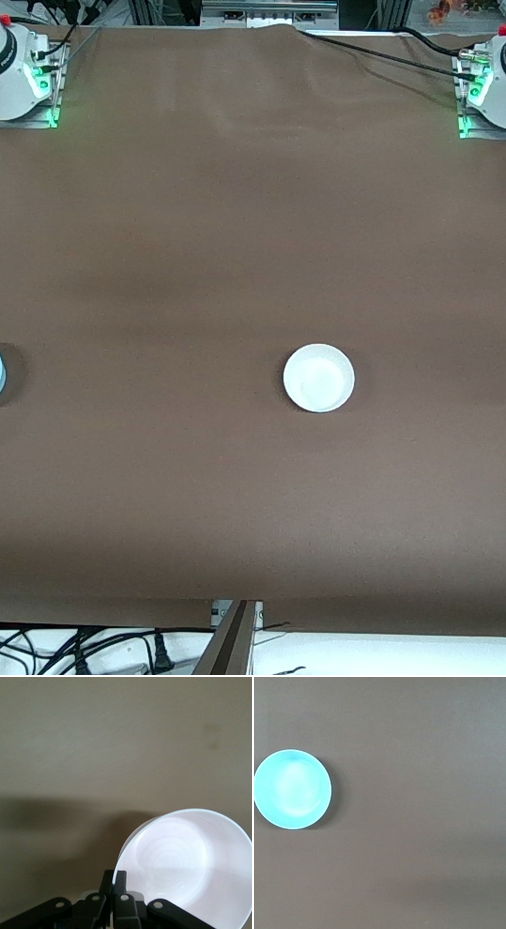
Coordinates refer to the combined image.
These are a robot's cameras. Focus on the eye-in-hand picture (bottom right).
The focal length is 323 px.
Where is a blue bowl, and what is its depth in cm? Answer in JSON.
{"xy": [292, 789], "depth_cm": 52.5}
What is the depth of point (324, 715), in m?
0.503
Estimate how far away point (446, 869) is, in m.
0.546
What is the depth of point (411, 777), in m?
0.517
